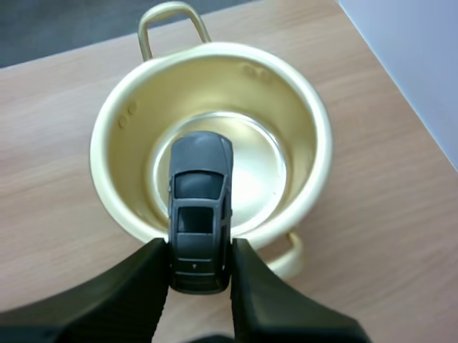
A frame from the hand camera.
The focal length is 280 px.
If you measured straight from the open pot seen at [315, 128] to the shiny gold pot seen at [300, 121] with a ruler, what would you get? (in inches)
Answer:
~1.0 in
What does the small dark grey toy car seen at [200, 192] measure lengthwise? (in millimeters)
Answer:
~66 mm
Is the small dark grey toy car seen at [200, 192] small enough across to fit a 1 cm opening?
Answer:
no
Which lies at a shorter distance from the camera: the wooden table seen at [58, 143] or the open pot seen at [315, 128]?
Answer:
the open pot
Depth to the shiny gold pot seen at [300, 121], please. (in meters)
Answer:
~0.211 m
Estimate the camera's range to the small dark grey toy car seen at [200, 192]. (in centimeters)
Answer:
~10.6 cm
